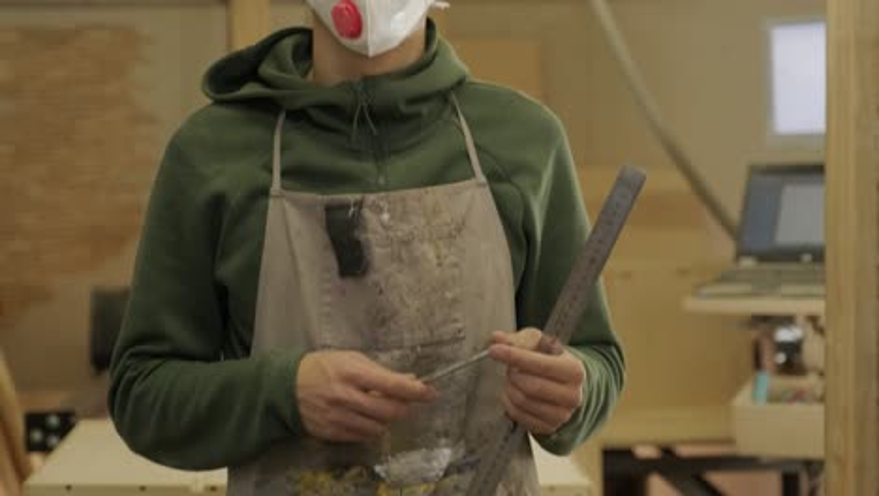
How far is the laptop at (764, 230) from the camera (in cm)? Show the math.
Endpoints: (760, 164), (760, 296)
True size ≈ 29.4 cm
Size in the image = 296 − 164 = 132 px
Focal length ≈ 2280 px
Distance from the camera = focal length × true size / size in the image = 2280 × 29.4 / 132 = 507.8 cm
